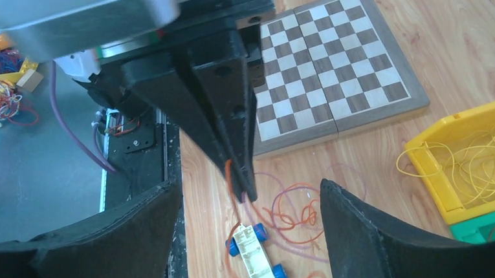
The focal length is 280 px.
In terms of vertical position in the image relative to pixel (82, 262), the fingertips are further up.
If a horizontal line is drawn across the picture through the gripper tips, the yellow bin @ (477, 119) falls above it.
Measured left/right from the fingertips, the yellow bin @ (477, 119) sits 0.289 meters right.
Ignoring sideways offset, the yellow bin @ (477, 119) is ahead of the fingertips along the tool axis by 0.180 meters.
